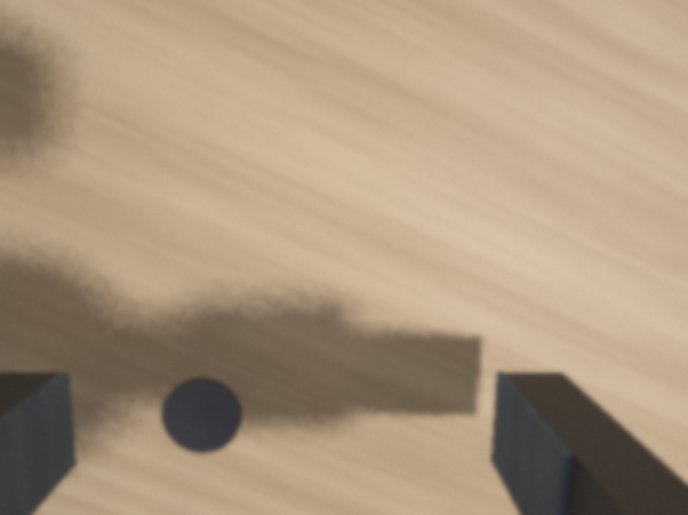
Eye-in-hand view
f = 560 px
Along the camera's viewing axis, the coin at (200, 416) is 147 millimeters out.
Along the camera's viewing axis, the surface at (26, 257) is 141 millimeters out.
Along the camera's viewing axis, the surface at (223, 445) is 148 millimeters out.
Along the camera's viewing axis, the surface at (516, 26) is 133 millimeters out.
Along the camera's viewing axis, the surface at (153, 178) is 138 millimeters out.
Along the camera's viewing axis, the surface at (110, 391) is 147 millimeters out.
